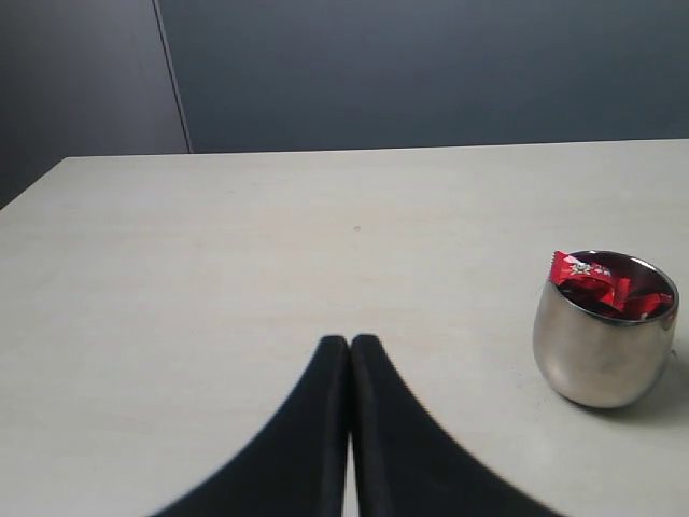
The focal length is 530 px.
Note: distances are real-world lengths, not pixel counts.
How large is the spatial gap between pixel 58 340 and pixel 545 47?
758 mm

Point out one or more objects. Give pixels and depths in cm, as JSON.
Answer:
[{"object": "cup", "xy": [603, 340], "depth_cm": 30.0}]

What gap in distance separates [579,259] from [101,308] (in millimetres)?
370

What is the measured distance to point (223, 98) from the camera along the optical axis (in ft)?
2.91

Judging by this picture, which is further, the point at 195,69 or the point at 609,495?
the point at 195,69

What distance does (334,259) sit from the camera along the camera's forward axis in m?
0.49

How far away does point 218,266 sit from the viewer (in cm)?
48.9

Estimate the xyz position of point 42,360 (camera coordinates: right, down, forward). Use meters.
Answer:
(-0.221, 0.092, 0.395)

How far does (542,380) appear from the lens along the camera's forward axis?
355 mm

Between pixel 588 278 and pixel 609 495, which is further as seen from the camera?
pixel 588 278

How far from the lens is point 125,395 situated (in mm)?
361

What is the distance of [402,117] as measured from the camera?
88.4cm

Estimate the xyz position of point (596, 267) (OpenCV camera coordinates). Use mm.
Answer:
(159, 21, 334)

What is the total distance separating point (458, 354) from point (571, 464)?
0.10m

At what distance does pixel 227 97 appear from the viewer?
34.91 inches

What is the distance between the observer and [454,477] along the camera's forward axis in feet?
0.22

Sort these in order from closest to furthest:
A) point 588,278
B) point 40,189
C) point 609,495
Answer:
point 609,495, point 588,278, point 40,189

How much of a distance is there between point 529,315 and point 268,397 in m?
0.21
